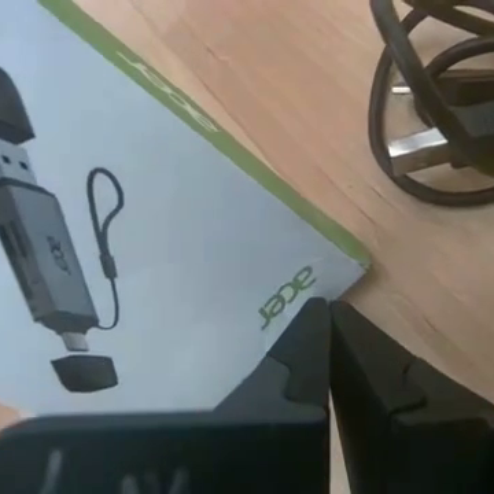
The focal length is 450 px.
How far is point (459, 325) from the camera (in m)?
0.103
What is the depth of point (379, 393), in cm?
6.7
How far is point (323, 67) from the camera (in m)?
0.134
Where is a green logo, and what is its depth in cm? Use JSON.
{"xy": [302, 281], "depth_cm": 11.0}
